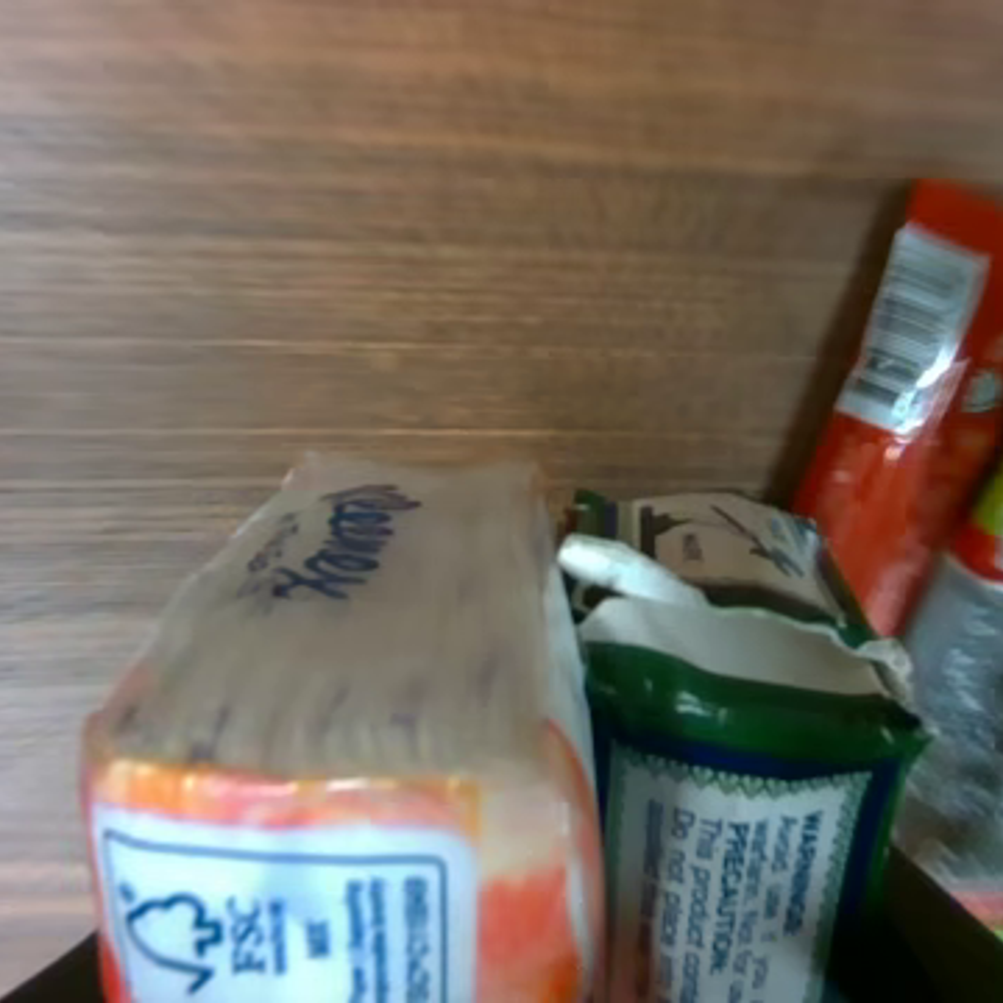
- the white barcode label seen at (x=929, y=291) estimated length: 3 centimeters
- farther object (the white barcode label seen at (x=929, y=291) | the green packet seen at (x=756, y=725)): The white barcode label
